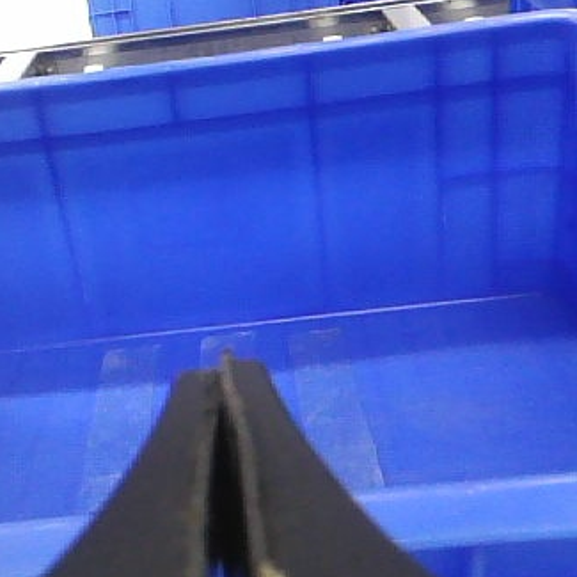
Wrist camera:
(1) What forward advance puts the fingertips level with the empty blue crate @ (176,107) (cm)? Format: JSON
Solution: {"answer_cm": 34}
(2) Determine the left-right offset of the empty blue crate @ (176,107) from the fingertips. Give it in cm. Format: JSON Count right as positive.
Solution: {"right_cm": -2}
